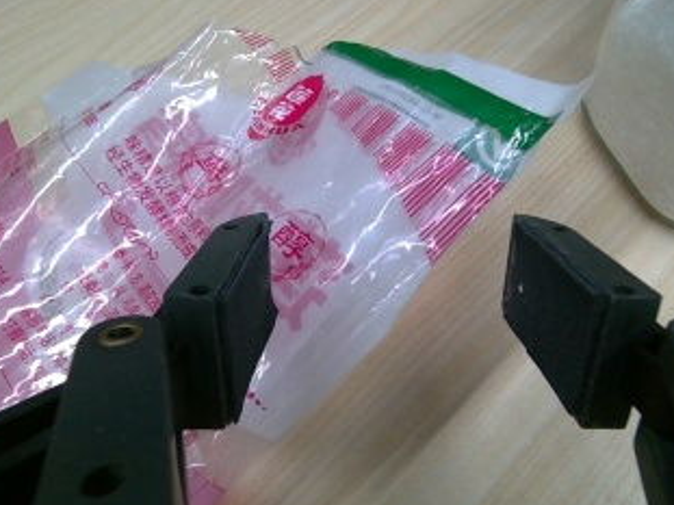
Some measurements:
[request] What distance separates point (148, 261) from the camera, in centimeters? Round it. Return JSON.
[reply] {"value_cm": 13}
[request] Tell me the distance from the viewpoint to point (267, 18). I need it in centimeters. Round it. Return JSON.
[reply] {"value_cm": 23}
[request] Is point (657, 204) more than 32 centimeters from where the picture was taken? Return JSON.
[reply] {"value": false}
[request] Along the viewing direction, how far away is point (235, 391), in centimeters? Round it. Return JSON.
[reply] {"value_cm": 8}
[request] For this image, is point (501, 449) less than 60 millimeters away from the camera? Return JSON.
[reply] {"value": false}
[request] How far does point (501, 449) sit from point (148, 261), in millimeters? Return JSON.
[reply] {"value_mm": 105}
